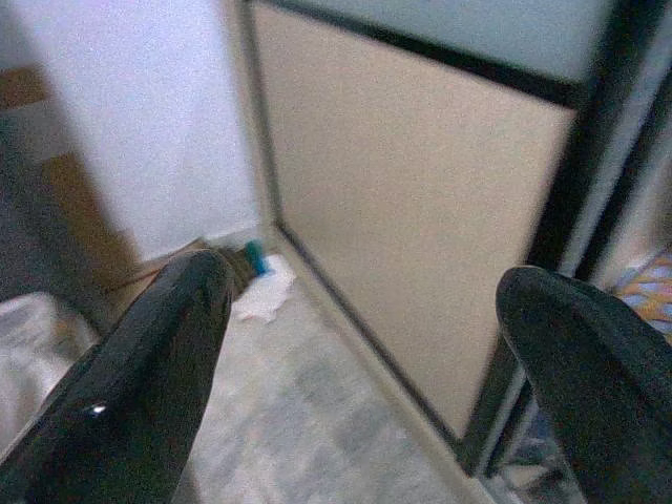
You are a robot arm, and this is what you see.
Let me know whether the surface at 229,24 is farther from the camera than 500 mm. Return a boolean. true
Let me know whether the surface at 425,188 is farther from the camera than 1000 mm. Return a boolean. false
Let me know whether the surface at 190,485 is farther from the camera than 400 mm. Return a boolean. true
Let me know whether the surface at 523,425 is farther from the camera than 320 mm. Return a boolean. true
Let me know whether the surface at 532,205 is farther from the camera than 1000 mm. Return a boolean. false
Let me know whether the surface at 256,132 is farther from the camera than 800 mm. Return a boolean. true
